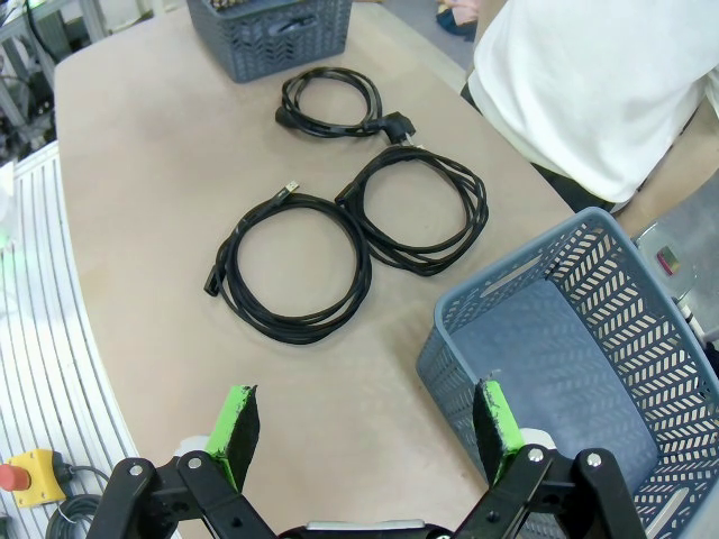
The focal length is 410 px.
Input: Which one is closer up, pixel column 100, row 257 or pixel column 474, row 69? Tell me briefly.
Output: Should be pixel column 100, row 257.
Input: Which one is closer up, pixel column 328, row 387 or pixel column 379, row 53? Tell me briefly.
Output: Should be pixel column 328, row 387.
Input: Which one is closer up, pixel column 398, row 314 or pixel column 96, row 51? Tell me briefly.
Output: Should be pixel column 398, row 314.
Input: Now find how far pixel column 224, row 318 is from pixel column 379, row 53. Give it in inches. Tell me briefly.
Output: Looks like 20.2 inches.
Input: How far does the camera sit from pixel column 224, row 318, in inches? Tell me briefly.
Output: Depth: 15.9 inches.
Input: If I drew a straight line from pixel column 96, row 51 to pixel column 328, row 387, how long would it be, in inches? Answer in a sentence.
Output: My estimate is 31.9 inches.
